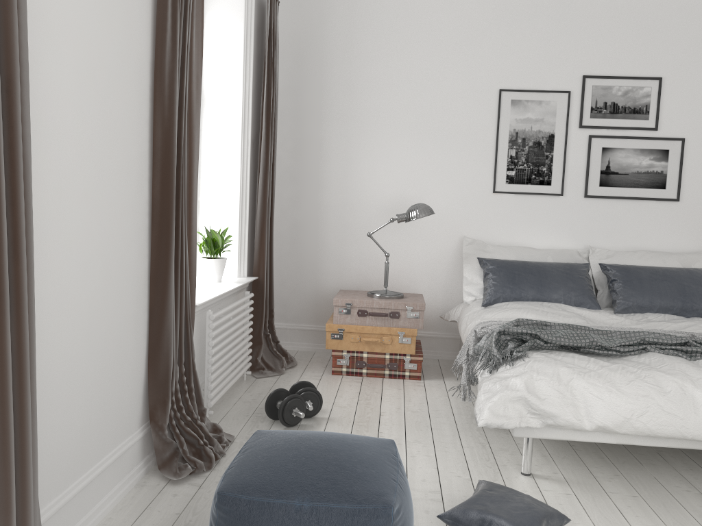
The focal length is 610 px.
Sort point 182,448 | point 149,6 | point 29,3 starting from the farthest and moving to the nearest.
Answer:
point 182,448
point 149,6
point 29,3

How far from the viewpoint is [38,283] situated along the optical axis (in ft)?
5.90

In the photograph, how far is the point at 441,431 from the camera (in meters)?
3.31

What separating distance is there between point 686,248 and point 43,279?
4.62 meters

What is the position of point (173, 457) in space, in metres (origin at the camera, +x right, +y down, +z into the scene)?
(-0.78, 0.85, 2.66)

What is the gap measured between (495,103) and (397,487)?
3.69 m

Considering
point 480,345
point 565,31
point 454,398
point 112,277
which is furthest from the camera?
point 565,31

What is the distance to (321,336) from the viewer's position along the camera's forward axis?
5.04 m

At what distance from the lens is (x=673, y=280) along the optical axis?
4.24 meters

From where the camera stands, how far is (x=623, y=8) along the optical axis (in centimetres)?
466

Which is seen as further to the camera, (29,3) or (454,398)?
(454,398)

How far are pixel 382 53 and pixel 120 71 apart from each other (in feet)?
9.69

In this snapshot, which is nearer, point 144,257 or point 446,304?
point 144,257

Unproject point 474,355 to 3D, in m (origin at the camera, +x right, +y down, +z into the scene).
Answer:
(0.67, 0.50, 3.30)

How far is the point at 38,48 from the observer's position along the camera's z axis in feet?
5.71

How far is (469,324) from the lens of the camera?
4.01m

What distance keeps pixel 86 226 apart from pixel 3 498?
3.11 feet

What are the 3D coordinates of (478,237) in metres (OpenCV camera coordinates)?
(1.02, -0.21, 4.88)

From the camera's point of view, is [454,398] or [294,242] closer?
[454,398]

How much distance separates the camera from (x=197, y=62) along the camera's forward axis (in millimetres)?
2807

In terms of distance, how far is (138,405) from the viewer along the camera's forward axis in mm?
2569

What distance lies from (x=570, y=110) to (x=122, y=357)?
3.85 meters

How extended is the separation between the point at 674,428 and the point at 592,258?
2298 millimetres
